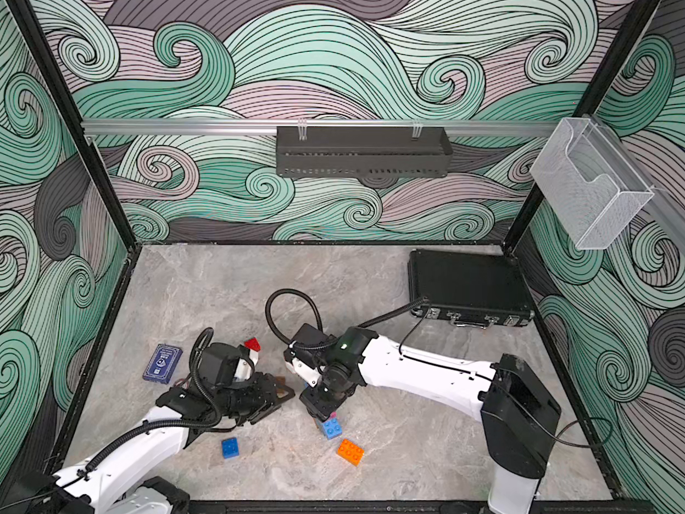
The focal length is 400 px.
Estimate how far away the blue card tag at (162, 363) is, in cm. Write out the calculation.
Physical size: about 9.4 cm
Edges: (155, 382), (169, 344)
Apparent size = sqrt((169 - 155)^2 + (382 - 344)^2) = 40 px
Depth = focal length * physical size / apparent size = 400 * 9.4 / 40 = 94.0 cm
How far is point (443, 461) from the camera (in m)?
0.833
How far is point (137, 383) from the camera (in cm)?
94.0
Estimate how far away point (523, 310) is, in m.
1.002
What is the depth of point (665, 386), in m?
0.757
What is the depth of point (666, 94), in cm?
75.1
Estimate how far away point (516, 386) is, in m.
0.521
